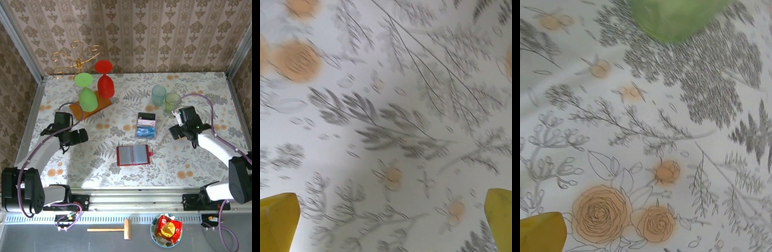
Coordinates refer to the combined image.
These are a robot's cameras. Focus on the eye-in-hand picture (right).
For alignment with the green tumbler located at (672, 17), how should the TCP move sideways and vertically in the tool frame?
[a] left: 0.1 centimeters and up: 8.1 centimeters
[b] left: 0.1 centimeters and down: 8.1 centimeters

[a]

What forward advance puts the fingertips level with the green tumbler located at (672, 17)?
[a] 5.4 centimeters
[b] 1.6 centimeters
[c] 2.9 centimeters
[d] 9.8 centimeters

[d]

